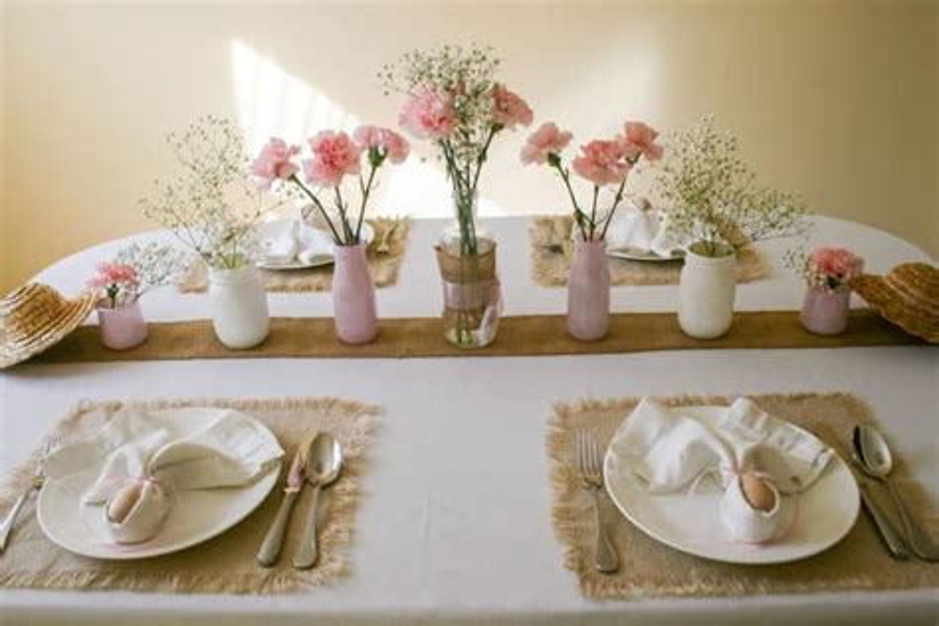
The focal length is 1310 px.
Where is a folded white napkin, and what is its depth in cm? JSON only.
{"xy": [165, 460], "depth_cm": 154.8}
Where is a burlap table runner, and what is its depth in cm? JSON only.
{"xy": [508, 341], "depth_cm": 186.3}
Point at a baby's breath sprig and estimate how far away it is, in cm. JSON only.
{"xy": [468, 115], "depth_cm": 169.3}
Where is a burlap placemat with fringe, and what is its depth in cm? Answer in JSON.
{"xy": [619, 268], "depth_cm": 207.5}
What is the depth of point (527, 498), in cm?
152.7
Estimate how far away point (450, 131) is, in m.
1.689
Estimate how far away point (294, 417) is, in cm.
169.4
